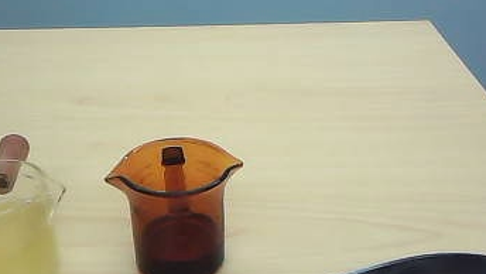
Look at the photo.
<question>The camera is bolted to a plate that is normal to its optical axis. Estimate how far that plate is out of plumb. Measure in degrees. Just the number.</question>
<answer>29</answer>
